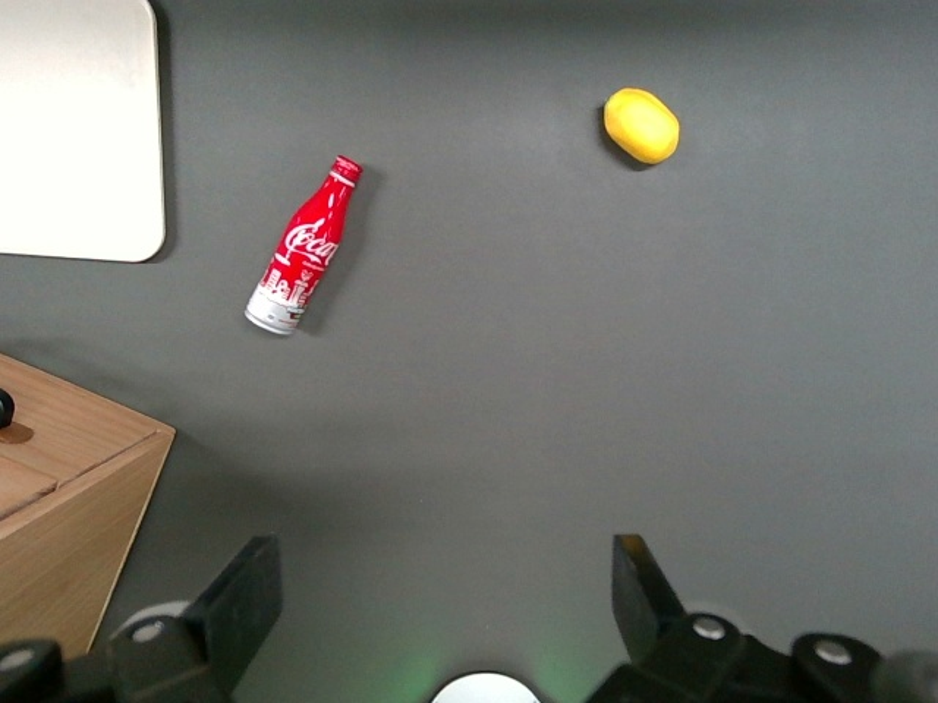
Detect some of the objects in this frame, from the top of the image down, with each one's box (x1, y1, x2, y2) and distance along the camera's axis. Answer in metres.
1. white rectangular tray: [0, 0, 164, 262], 0.575 m
2. yellow lemon: [604, 88, 680, 164], 0.536 m
3. red coca-cola bottle: [245, 155, 362, 335], 0.549 m
4. wooden box: [0, 356, 174, 658], 0.493 m

